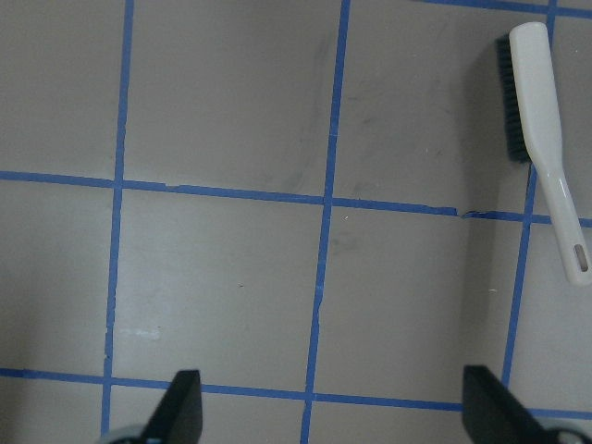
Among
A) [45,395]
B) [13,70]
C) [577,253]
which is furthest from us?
[45,395]

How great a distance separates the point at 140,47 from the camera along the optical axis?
18.96 inches

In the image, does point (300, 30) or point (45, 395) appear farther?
point (45, 395)

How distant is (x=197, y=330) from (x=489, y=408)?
0.44m

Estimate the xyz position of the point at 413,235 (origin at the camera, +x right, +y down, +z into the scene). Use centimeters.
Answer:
(13.3, 1.9, 50.7)

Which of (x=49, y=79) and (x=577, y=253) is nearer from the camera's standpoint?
(x=577, y=253)

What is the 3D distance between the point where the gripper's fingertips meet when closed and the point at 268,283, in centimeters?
35.5

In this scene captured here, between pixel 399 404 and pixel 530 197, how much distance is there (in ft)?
0.97

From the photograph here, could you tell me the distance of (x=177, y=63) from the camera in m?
0.48

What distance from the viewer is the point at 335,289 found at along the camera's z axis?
0.51 meters

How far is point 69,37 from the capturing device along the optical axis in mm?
478

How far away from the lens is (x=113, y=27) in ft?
1.57

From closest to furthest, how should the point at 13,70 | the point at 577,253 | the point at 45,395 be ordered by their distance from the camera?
the point at 577,253 < the point at 13,70 < the point at 45,395

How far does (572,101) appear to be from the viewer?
494 millimetres

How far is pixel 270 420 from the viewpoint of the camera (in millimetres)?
526

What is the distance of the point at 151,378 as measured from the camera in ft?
1.70

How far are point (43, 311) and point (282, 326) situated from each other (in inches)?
11.24

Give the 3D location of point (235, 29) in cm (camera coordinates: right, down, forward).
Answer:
(-7.4, -21.4, 48.2)

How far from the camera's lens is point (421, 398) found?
525 mm

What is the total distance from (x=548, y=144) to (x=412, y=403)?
1.109 ft

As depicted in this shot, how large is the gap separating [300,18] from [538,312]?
0.45 meters

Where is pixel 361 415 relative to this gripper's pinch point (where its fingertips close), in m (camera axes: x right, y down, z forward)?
(0.063, 0.182, 0.367)

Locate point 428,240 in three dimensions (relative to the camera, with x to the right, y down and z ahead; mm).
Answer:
(151, 26, 507)

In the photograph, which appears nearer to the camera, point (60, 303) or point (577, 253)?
point (577, 253)

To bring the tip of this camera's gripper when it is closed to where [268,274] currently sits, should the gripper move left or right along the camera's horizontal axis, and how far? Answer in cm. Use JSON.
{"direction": "left", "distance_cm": 5.0}

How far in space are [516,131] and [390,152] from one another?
5.84 inches

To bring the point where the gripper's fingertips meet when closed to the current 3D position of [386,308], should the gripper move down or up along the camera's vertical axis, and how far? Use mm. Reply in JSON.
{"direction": "down", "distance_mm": 47}
